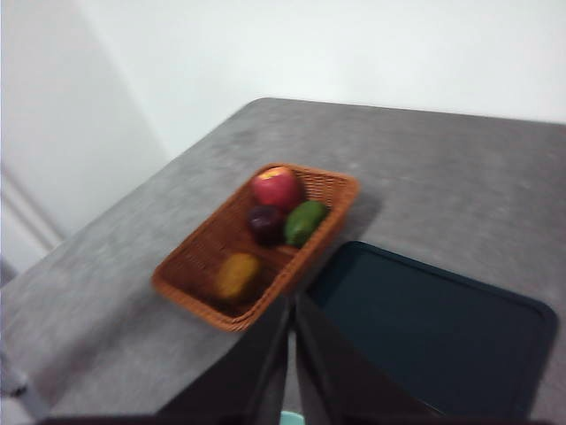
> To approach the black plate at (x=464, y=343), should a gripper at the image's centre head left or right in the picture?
right
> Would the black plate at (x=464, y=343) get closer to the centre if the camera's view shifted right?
yes
